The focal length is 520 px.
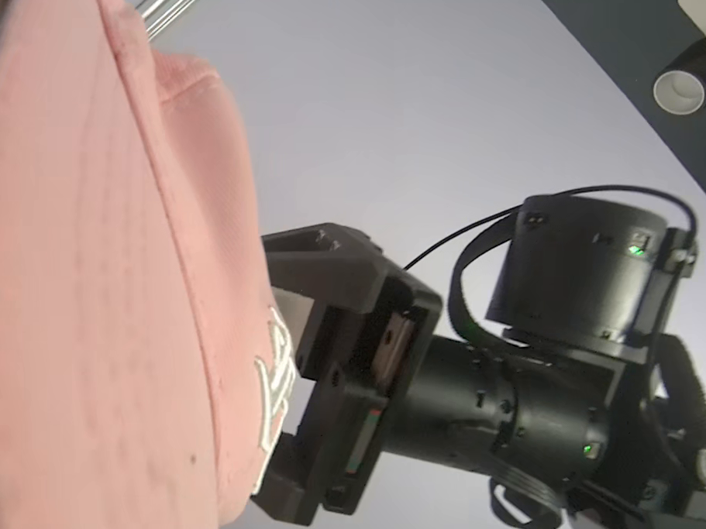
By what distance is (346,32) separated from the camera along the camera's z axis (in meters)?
0.724

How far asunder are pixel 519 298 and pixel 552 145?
53.6 cm

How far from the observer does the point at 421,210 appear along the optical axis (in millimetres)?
720

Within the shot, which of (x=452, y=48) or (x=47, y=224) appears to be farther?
(x=452, y=48)

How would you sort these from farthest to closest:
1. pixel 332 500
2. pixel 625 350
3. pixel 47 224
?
pixel 625 350 > pixel 332 500 > pixel 47 224

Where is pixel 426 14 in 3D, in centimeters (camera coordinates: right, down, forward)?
(7.6, -28.9, 75.1)

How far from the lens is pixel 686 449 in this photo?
0.931 feet

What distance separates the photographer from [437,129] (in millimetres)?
736

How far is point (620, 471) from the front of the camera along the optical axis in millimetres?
282

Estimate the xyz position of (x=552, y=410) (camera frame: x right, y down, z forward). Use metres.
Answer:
(0.085, 0.064, 0.263)

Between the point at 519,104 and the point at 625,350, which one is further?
the point at 519,104

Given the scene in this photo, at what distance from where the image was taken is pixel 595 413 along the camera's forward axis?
27.4 cm

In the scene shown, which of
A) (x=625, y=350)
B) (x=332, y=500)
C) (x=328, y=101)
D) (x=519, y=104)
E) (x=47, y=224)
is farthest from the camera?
(x=519, y=104)

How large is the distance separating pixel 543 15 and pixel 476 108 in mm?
138

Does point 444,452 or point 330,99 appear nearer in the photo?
point 444,452

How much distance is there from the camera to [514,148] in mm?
756

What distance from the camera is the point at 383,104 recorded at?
72.4 centimetres

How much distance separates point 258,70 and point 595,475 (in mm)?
574

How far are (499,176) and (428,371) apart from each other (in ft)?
1.782

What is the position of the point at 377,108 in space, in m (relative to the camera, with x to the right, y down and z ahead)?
(0.018, -0.180, 0.721)

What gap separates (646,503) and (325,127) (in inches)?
20.90

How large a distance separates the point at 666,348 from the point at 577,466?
72 millimetres

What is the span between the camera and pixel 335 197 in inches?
27.42
